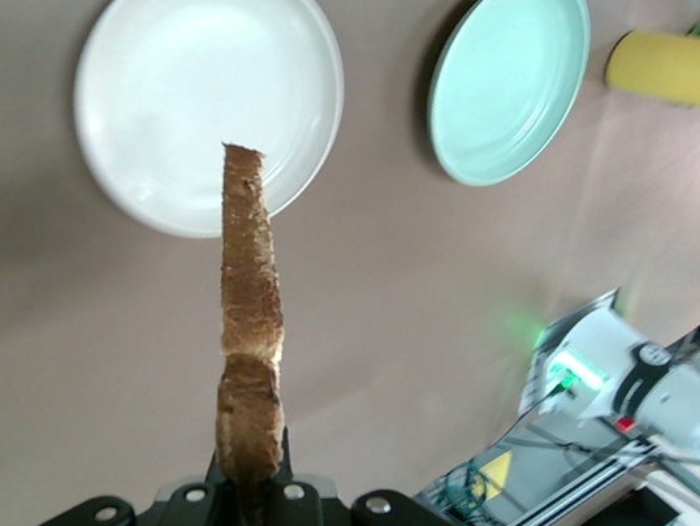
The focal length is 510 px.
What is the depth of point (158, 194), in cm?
38.3
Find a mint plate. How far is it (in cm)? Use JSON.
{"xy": [511, 77], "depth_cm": 50.8}
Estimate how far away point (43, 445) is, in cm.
46.4
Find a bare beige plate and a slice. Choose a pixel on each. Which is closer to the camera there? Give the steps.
Bare beige plate: pixel (168, 91), depth ≈ 35.1 cm
Slice: pixel (251, 324), depth ≈ 14.0 cm
Depths: 14.0 < 35.1
Closer: slice
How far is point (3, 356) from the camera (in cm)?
40.3
